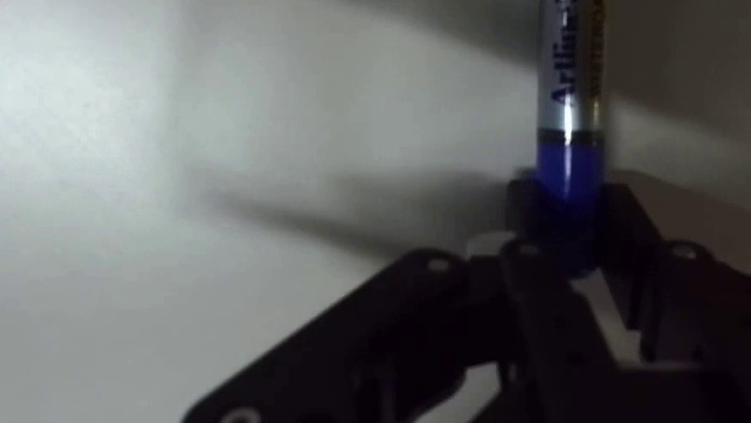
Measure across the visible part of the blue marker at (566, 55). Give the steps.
Physical size ≈ 1.6 cm
Edge pixels: (540, 55), (603, 57)
Apparent size = √((603 - 540)² + (57 - 55)²) = 63 px
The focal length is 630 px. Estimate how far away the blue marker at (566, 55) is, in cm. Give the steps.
Distance = focal length × physical size / apparent size = 630 × 1.6 / 63 = 16.0 cm
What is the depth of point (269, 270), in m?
0.173
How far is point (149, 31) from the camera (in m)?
0.155
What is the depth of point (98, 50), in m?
0.154
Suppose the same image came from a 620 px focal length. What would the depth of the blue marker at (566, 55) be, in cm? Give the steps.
Distance = focal length × physical size / apparent size = 620 × 1.6 / 63 = 15.7 cm
